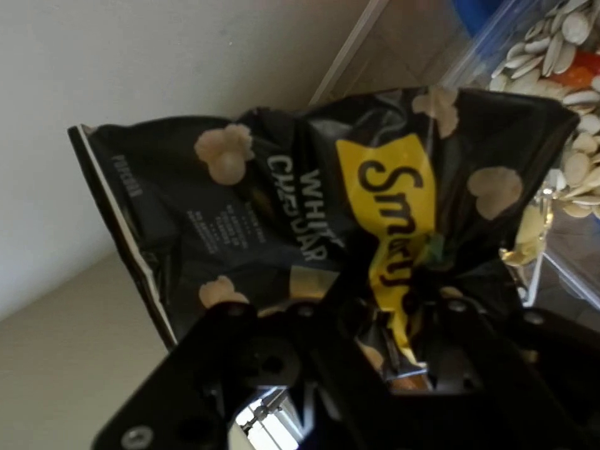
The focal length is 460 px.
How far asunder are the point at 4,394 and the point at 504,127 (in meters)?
1.47

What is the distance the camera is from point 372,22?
125.6 cm

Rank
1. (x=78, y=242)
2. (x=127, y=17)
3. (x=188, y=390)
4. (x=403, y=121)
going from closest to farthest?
(x=188, y=390) → (x=403, y=121) → (x=127, y=17) → (x=78, y=242)

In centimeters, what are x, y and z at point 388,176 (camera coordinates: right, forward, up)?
(2.5, 12.8, 1.3)

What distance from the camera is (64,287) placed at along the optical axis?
139.2cm

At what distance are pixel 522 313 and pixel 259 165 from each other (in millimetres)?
81

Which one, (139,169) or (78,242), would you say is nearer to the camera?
(139,169)

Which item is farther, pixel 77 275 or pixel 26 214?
pixel 77 275

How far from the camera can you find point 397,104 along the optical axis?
0.12m

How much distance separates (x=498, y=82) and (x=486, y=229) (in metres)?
0.17

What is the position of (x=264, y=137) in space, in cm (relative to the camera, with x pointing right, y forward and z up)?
(-1.0, 12.8, 2.4)

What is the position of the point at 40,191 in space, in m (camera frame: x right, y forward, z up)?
(-0.485, 0.856, 0.063)

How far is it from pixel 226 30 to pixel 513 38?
690mm

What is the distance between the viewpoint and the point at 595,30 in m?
0.22

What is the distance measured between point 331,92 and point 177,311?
1.45 meters

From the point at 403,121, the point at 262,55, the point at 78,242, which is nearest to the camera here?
the point at 403,121

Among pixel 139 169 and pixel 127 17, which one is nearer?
pixel 139 169

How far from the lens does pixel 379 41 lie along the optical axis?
1280 mm

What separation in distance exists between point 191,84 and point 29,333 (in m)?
0.90

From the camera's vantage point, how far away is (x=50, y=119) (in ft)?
2.32

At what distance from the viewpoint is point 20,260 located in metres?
1.03

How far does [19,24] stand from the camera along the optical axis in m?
0.53

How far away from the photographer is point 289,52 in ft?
3.58
